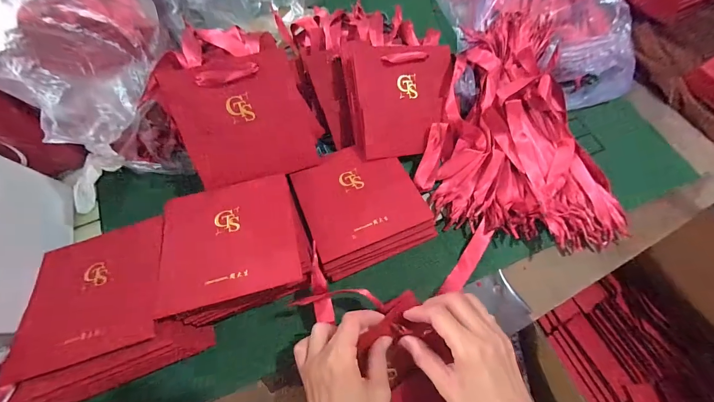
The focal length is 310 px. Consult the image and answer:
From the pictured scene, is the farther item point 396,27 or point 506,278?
point 396,27

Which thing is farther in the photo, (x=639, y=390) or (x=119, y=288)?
(x=639, y=390)

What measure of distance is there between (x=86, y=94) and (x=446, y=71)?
1.356 ft

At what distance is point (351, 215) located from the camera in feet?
1.202

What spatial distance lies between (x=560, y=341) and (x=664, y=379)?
0.558ft

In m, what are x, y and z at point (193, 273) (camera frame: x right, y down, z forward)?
(-0.163, 0.073, 0.308)

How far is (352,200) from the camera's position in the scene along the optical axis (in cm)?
37.8

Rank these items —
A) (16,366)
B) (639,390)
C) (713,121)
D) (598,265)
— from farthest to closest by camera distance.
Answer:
(639,390) > (713,121) > (598,265) > (16,366)

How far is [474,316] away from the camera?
28.0cm

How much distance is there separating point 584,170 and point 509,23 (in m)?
0.226

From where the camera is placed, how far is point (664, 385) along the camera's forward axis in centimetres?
53.4

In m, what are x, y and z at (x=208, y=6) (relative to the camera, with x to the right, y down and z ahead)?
(-0.226, -0.298, 0.470)

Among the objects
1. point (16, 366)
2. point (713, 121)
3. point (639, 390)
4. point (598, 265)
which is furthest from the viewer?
point (639, 390)

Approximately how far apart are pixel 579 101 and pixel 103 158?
0.666 meters

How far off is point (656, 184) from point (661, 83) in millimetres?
155

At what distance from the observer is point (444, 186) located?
0.406 metres

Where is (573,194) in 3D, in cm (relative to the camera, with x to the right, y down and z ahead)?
(25.9, -0.8, 36.8)

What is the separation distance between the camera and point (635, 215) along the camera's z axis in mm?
419

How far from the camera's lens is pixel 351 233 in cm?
35.2

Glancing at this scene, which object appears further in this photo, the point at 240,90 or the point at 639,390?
the point at 639,390

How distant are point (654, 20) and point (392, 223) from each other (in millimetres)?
536

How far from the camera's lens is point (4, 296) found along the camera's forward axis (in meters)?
0.311

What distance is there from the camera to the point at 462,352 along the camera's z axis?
0.257 meters
